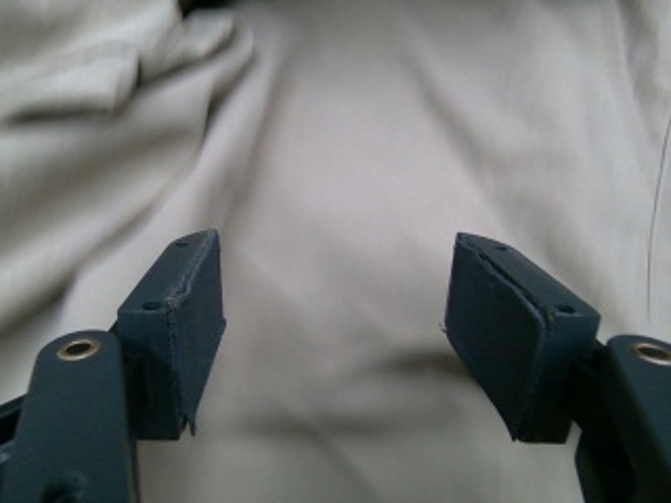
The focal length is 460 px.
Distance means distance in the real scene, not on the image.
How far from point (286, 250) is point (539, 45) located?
140mm

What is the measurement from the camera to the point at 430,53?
176mm

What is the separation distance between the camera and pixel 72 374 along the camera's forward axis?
0.058m

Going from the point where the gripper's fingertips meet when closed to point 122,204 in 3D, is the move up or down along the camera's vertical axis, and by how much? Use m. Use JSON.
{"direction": "up", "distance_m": 0.020}

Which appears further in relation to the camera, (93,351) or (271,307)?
(271,307)

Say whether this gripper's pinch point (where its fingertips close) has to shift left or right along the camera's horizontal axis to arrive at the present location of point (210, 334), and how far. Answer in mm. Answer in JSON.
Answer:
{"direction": "left", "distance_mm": 24}

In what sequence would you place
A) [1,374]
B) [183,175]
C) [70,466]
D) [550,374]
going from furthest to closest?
[183,175], [1,374], [550,374], [70,466]

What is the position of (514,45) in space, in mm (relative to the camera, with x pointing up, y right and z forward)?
(81, 70, 185)

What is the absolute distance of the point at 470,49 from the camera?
0.180 meters

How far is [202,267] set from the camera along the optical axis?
0.084 m

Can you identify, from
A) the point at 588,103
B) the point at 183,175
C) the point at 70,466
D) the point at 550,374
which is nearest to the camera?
the point at 70,466

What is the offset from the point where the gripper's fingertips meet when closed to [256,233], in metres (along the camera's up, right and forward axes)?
(0.011, -0.022, 0.014)

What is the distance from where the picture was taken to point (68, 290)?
10.6cm

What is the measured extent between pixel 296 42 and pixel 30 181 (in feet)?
0.349

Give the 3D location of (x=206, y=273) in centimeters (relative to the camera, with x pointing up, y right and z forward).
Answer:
(-0.4, -2.5, 8.7)

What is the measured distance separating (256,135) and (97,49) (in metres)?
0.063

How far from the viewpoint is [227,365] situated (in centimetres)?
10.3

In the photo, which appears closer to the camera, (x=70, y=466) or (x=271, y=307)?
(x=70, y=466)

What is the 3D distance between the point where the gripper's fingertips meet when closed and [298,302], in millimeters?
12

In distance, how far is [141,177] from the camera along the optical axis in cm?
12.9

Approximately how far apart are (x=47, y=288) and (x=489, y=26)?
18.6 cm

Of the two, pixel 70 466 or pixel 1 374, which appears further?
pixel 1 374

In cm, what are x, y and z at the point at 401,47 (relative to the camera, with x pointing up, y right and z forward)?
(7.8, 2.5, 17.6)

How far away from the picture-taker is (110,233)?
0.115m

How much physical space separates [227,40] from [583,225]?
0.142 m

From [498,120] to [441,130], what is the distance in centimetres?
2.2

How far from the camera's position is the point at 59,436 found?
0.159 ft
